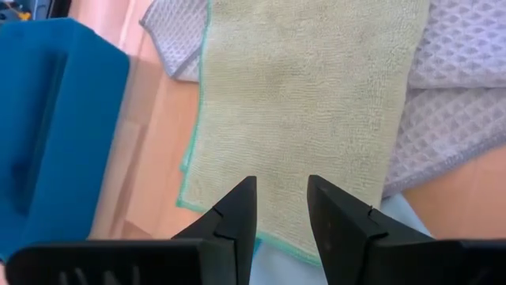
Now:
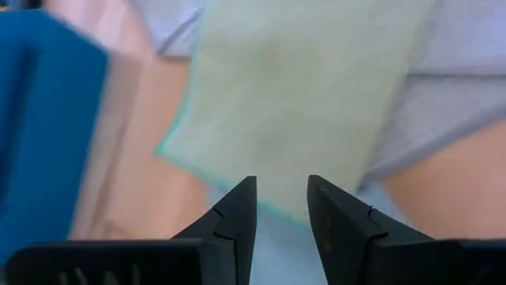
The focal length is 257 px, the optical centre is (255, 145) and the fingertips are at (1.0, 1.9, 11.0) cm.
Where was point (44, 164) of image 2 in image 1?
[68, 166]
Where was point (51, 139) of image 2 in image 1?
[76, 142]
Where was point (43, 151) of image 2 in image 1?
[68, 153]
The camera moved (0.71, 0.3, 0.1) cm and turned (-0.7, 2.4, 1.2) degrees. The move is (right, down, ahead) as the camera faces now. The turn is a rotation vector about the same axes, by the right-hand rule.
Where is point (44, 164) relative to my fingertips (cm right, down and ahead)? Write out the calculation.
Same point in image 1: (68, 166)
Lens distortion: small
With the camera's turn undone = (68, 166) rotated by (0.7, -2.4, -1.2) degrees = (52, 168)
Disparity in x = 52 − 44 = 8 px, too small to triangulate
Depth ≈ 25.8 cm
Right of the camera ≈ -21.5 cm
Down from the camera ≈ 1.9 cm
Offset = (right, down, depth) − fingertips = (-21.5, 1.9, 25.8) − (1.0, 1.9, 11.0) = (-22.5, 0.0, 14.8) cm
Would the fingertips close on that exact spot? no
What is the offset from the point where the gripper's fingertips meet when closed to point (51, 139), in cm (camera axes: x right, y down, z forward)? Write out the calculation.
Same point in image 1: (76, 142)
Lens distortion: small
With the camera's turn undone = (76, 142) rotated by (0.7, -2.4, -1.2) degrees = (59, 143)
Disparity in x = 59 − 51 = 8 px, too small to triangulate
Depth ≈ 25.8 cm
Right of the camera ≈ -20.7 cm
Down from the camera ≈ -0.6 cm
Offset = (right, down, depth) − fingertips = (-20.7, -0.6, 25.8) − (1.0, 1.9, 11.0) = (-21.7, -2.5, 14.8) cm
Would the fingertips close on that exact spot? no
